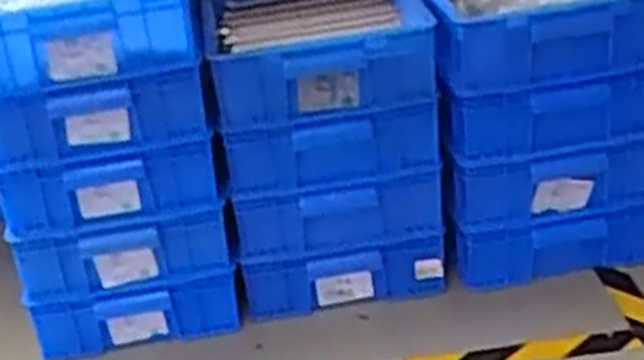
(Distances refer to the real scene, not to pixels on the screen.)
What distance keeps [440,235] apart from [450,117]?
0.187 meters

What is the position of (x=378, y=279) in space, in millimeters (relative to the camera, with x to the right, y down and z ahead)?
(77, 136, 1399)

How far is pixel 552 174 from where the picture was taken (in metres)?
1.394

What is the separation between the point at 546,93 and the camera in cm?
132.2

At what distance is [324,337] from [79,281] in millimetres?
350

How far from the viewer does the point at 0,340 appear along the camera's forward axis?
58.60 inches

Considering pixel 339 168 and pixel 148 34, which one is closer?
pixel 148 34

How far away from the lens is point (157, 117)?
1188 mm

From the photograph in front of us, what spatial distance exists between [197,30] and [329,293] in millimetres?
416

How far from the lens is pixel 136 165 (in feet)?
3.992

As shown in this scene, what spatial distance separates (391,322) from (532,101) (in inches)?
14.40

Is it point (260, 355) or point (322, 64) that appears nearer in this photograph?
point (322, 64)

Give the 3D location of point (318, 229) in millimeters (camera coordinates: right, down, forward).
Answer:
(-5, 65, 1327)

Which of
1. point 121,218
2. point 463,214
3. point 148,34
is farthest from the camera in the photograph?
point 463,214

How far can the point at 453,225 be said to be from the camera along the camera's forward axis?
54.66 inches

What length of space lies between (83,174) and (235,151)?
0.187 m

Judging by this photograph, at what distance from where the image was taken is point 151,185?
4.064 ft

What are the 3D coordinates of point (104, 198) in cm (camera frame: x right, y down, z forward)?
(-26.7, 2.3, 123.8)

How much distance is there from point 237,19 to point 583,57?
45.2cm

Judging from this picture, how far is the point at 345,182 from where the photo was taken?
4.234 feet

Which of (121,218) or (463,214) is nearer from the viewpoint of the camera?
(121,218)

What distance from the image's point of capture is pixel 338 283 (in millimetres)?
1384

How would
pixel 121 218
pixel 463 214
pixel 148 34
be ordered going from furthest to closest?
pixel 463 214, pixel 121 218, pixel 148 34
